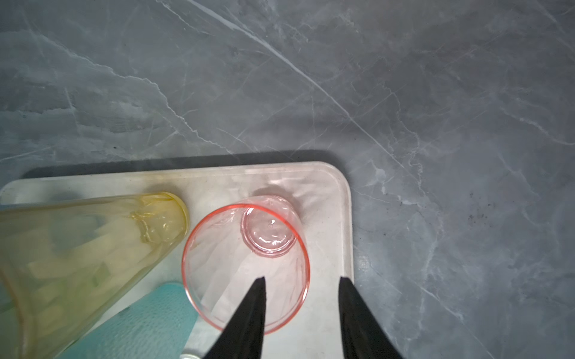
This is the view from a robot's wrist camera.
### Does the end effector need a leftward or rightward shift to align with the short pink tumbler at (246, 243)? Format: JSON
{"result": "left"}

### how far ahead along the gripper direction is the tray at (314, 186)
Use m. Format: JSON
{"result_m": 0.12}

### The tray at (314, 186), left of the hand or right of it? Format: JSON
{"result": "right"}

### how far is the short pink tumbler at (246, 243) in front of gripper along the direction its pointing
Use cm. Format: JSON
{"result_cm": 10}

